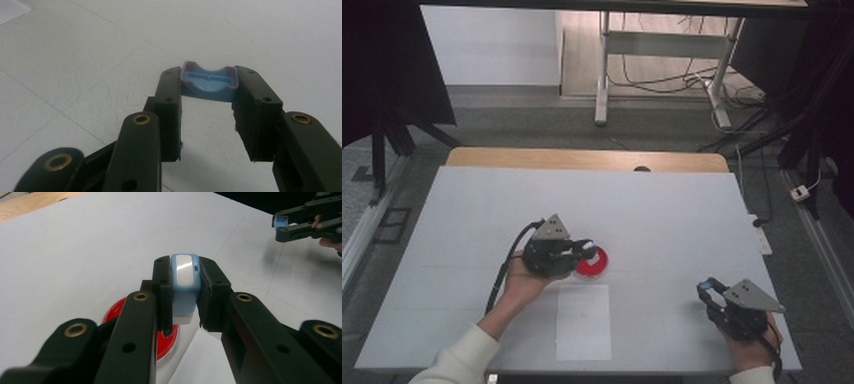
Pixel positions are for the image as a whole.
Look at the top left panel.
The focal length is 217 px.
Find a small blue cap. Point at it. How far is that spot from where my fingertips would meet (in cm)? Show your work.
Where the fingertips would meet: at (205, 85), depth ≈ 11.2 cm
Small blue cap: at (209, 81), depth ≈ 8.3 cm
Ahead = object depth - fingertip depth = 8.3 - 11.2 = -2.9 cm
Right of the fingertips ≈ -0.1 cm
Down from the fingertips ≈ -0.3 cm
Distance = sqrt(ahead^2 + right^2 + down^2) = sqrt((-2.9)^2 + (-0.1)^2 + (-0.3)^2) = 2.9 cm
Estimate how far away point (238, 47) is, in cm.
21.3
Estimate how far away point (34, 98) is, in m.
0.143
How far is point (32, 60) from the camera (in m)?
0.164
